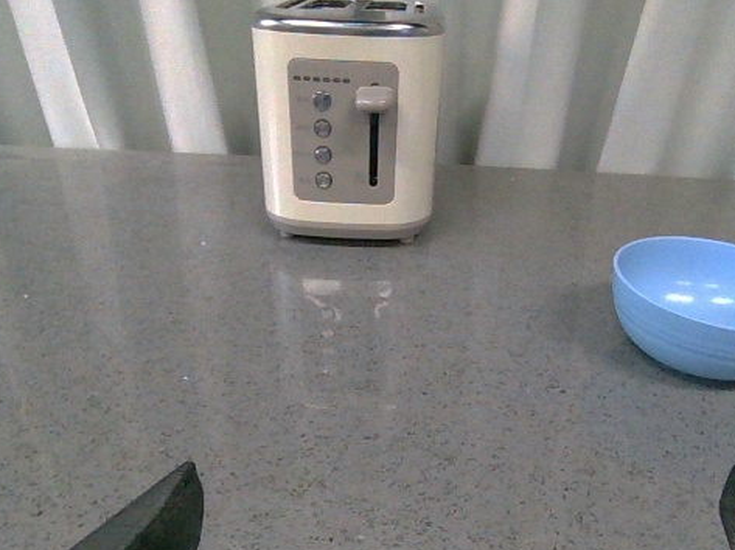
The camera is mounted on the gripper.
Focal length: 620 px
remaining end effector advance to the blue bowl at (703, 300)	13 in
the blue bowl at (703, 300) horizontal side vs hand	right
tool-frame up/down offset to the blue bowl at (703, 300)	5 in down
